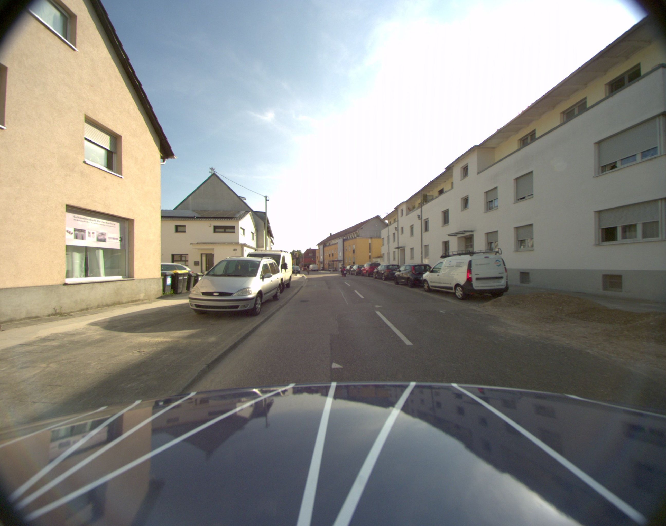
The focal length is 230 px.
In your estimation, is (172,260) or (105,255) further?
(172,260)

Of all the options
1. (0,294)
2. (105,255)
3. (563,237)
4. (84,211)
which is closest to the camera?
(0,294)

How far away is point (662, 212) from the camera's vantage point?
7.56 metres

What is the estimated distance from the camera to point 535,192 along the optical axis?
38.8 ft

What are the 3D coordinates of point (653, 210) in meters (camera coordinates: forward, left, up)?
(7.78, -10.61, 1.84)

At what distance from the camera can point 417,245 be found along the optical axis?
87.1 feet

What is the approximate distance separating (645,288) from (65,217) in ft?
59.1

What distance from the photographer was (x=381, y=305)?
29.4 feet

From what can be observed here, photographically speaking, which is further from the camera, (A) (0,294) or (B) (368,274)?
(B) (368,274)

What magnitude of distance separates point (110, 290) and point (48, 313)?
1634mm

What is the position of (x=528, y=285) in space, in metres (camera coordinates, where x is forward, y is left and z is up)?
(12.39, -10.31, -1.06)

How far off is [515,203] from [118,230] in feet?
60.5

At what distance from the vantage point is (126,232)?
26.8 feet

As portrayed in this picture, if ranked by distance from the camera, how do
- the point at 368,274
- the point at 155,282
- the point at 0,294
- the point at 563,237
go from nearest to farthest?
1. the point at 0,294
2. the point at 155,282
3. the point at 563,237
4. the point at 368,274

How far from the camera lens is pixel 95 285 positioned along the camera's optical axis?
710cm

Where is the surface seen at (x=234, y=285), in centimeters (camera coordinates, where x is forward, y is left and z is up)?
(632, 270, -53)

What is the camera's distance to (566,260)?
10.4 m

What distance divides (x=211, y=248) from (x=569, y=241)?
75.6ft

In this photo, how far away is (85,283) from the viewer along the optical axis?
689 cm

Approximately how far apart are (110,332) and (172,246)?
18246 millimetres

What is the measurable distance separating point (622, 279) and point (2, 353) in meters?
16.7

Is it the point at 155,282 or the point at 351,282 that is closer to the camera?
the point at 155,282

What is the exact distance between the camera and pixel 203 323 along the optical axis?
624 centimetres
